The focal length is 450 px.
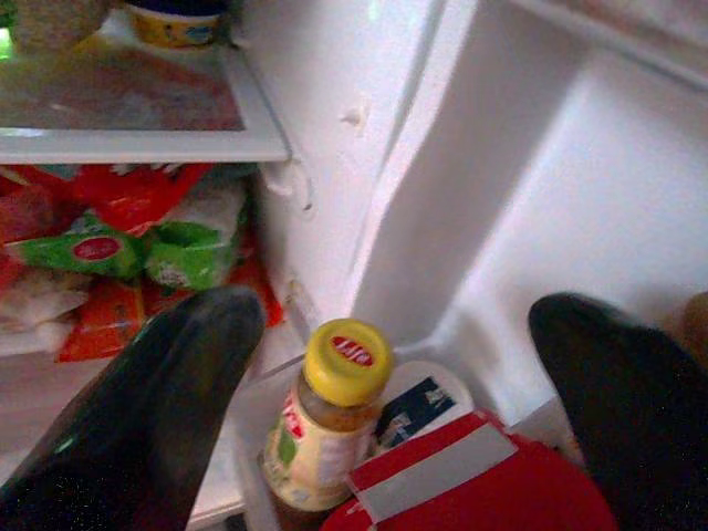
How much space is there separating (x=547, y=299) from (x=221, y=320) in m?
0.073

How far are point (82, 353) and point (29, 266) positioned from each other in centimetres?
9.4

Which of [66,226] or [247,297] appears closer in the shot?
[247,297]

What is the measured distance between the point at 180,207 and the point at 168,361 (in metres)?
0.354

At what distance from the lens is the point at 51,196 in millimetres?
376

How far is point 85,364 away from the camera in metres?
0.465

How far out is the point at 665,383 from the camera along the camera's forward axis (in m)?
0.069

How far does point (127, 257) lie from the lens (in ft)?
1.342

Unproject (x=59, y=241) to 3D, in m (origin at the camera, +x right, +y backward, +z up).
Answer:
(-0.255, -0.386, 0.017)

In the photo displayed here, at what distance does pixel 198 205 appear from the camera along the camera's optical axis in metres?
0.398

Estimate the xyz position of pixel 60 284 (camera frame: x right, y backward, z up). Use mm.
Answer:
(-274, -417, -22)

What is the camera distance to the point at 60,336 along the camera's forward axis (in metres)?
0.429

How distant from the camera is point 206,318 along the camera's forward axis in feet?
0.251

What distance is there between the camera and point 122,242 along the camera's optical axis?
0.395 metres

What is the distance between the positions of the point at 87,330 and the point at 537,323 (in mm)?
446

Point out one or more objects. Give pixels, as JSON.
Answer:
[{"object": "yellow-capped bottle", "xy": [332, 426]}, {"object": "red pack", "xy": [487, 487]}, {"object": "door bin", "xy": [465, 365]}]

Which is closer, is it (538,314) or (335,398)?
(538,314)
